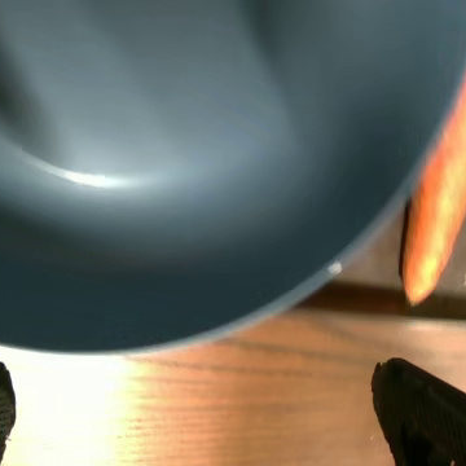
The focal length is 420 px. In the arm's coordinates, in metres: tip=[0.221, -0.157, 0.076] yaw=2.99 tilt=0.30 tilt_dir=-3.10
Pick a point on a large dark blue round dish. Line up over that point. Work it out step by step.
Large dark blue round dish: at (123, 154)
Where the gripper would land: (136, 258)
Offset right in the image ~ 0.000 m
Offset up in the image ~ 0.034 m
Image right, in the arm's axes = (cos(yaw), sin(yaw)) = (cos(2.99), sin(2.99)) = (-0.989, 0.151)
Image up, in the arm's axes = (-sin(yaw), cos(yaw)) = (-0.151, -0.989)
Move = offset right * image right + offset up * image up = 0.000 * (-0.989, 0.151) + 0.034 * (-0.151, -0.989) = (-0.005, -0.034) m
New position = tip + move = (0.221, -0.157) + (-0.005, -0.034) = (0.216, -0.191) m
Distance to move = sqrt((-0.005)**2 + (-0.034)**2) = 0.034 m
Lined up to begin with (within 0.02 m)? 0.034 >= 0.02, so no
